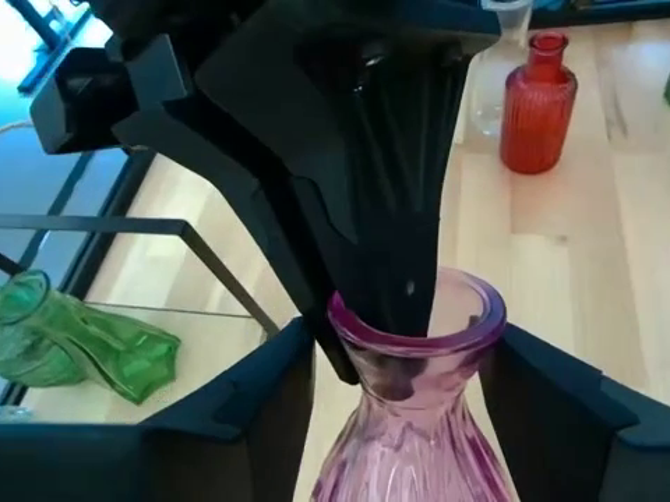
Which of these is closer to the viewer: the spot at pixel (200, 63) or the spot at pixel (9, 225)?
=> The spot at pixel (200, 63).
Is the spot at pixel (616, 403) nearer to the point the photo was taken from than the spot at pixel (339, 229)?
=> Yes.
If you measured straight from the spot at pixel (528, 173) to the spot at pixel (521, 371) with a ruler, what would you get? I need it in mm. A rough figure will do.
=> 399 mm.
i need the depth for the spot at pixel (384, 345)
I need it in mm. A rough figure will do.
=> 91 mm.
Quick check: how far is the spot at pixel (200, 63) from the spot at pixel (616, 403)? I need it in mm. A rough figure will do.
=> 96 mm.
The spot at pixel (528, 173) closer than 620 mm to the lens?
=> Yes.
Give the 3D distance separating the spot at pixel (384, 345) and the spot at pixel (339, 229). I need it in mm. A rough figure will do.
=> 25 mm.
